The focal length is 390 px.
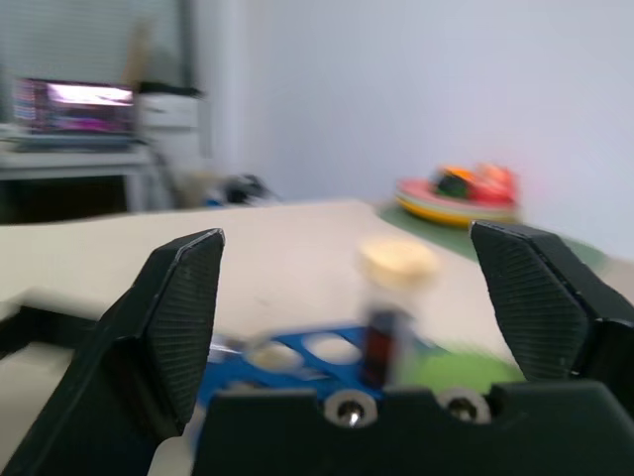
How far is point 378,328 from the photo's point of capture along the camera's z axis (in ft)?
0.587

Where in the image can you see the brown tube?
[377, 349]

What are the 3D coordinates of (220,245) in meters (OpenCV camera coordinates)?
(-0.024, 0.002, 0.103)

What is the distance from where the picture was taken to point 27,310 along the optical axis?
0.180 metres

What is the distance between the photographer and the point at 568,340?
66 millimetres

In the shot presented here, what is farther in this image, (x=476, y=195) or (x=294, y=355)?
(x=476, y=195)

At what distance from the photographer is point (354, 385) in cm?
19.6

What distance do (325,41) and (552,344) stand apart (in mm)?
1045

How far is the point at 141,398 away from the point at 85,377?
0.039ft

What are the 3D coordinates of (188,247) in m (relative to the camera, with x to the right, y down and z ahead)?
(-0.026, 0.002, 0.082)

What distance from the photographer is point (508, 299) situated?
8.6 cm

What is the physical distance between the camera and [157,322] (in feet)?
0.215

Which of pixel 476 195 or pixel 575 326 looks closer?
pixel 575 326

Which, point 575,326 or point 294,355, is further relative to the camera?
point 294,355

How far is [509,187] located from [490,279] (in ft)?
2.045

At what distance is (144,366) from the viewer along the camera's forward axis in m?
0.063

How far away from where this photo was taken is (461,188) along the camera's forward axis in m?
0.632
